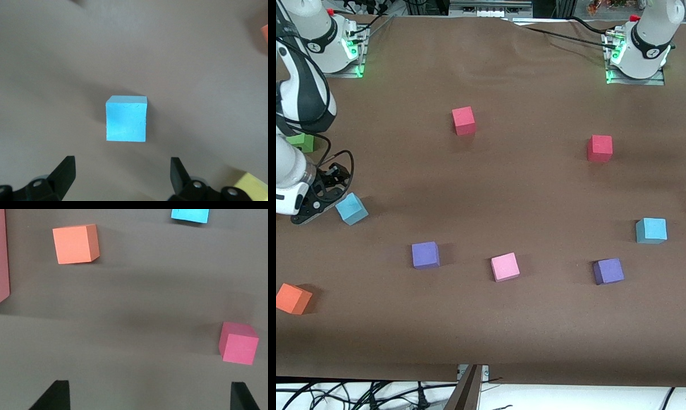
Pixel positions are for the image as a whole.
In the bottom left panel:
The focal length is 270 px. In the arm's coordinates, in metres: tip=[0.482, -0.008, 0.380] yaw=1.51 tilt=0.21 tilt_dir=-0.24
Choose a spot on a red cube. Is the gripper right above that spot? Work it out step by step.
Red cube: pixel (238, 342)
Spot straight below the gripper: (170, 259)
Offset right in the image ≈ 0.128 m
Offset up in the image ≈ -0.149 m
Image right, in the arm's axes = (cos(yaw), sin(yaw)) = (cos(1.51), sin(1.51)) = (0.061, 0.998)
Image up, in the arm's axes = (-sin(yaw), cos(yaw)) = (-0.998, 0.061)
Move = offset right × image right + offset up × image up = 0.128 × (0.061, 0.998) + (-0.149) × (-0.998, 0.061) = (0.157, 0.119) m
Target = tip + move = (0.482, -0.008) + (0.157, 0.119) = (0.639, 0.111) m
Distance to move = √(0.157² + 0.119²) = 0.197 m
Lined up (within 0.02 m)? 0.197 ≥ 0.02, so no
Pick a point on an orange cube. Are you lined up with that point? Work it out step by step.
Orange cube: pixel (75, 245)
Spot straight below the gripper: (170, 259)
Offset right in the image ≈ -0.162 m
Offset up in the image ≈ 0.038 m
Image right, in the arm's axes = (cos(yaw), sin(yaw)) = (cos(1.51), sin(1.51)) = (0.061, 0.998)
Image up, in the arm's axes = (-sin(yaw), cos(yaw)) = (-0.998, 0.061)
Move = offset right × image right + offset up × image up = -0.162 × (0.061, 0.998) + 0.038 × (-0.998, 0.061) = (-0.048, -0.159) m
Target = tip + move = (0.482, -0.008) + (-0.048, -0.159) = (0.434, -0.167) m
Distance to move = √((-0.048)² + (-0.159)²) = 0.166 m
Lined up (within 0.02 m)? 0.166 ≥ 0.02, so no
